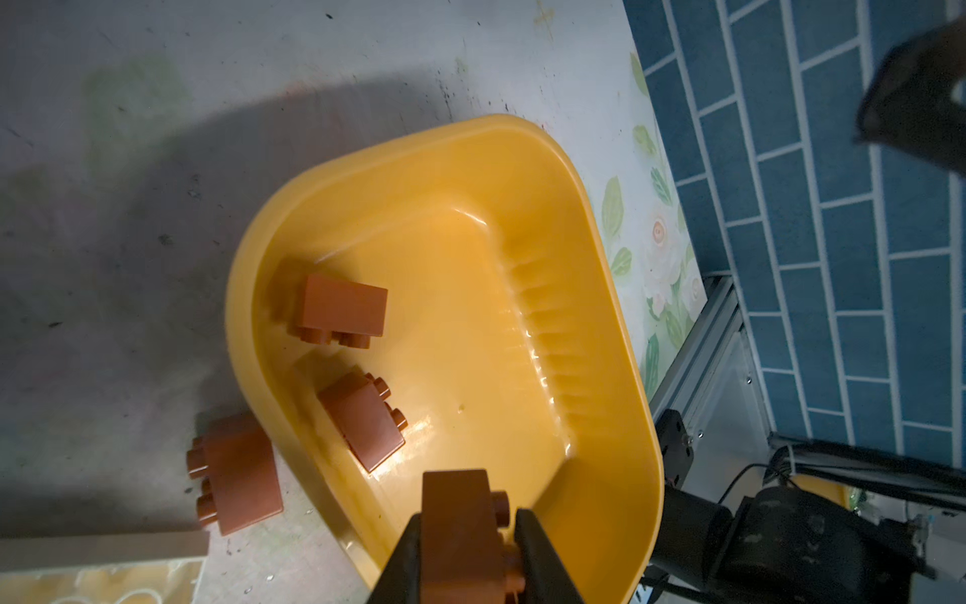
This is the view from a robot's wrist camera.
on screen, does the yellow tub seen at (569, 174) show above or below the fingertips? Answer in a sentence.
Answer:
The yellow tub seen at (569, 174) appears above the fingertips in the frame.
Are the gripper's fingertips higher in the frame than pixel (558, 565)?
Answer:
Yes.
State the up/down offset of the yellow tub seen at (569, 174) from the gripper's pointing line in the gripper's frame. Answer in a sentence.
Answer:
It's 77 millimetres up.
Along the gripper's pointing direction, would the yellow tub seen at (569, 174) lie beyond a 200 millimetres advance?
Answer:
No.
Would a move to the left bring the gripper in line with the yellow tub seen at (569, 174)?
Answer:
No.
